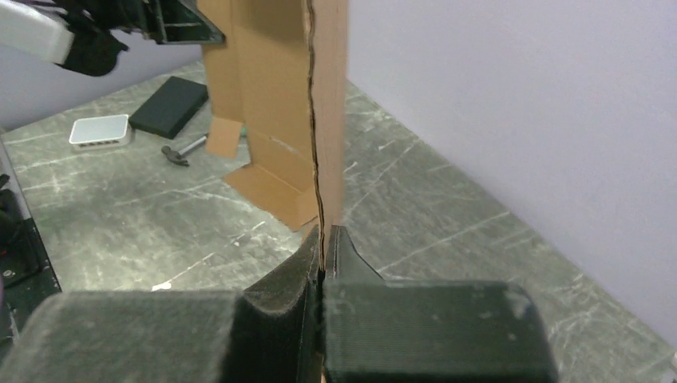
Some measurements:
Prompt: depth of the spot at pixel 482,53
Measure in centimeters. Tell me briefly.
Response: The spot at pixel 482,53 sits 57.3 cm from the camera.

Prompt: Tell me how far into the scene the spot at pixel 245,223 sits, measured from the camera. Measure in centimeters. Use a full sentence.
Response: Judging by eye, the spot at pixel 245,223 is 62.7 cm from the camera.

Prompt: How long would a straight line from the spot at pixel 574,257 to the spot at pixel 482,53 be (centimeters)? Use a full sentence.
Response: The actual distance between the spot at pixel 574,257 and the spot at pixel 482,53 is close to 39.9 cm.

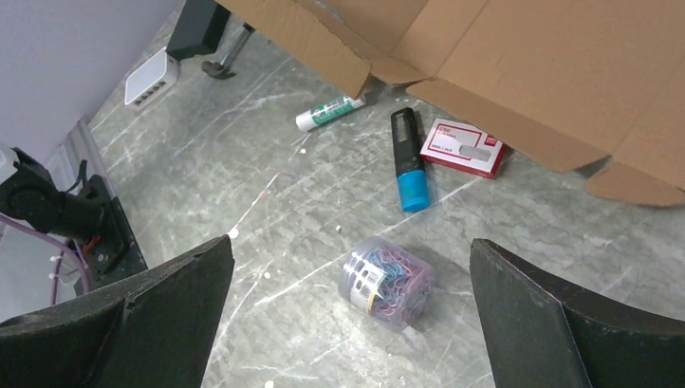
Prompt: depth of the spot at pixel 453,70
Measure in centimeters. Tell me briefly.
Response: The spot at pixel 453,70 sits 39.8 cm from the camera.

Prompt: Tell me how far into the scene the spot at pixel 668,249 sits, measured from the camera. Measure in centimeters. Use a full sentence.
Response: Judging by eye, the spot at pixel 668,249 is 25.6 cm from the camera.

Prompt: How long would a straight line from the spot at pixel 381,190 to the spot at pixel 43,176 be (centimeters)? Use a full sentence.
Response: The actual distance between the spot at pixel 381,190 and the spot at pixel 43,176 is close to 46.1 cm.

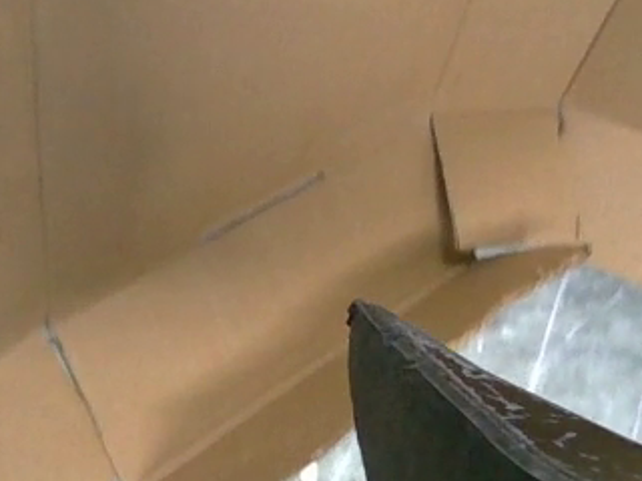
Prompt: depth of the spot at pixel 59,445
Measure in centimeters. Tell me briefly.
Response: The spot at pixel 59,445 sits 26.8 cm from the camera.

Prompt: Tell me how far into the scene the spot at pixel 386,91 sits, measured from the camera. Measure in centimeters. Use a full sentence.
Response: Judging by eye, the spot at pixel 386,91 is 32.8 cm from the camera.

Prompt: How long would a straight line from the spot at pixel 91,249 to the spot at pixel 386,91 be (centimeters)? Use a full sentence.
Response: The actual distance between the spot at pixel 91,249 and the spot at pixel 386,91 is close to 13.1 cm.

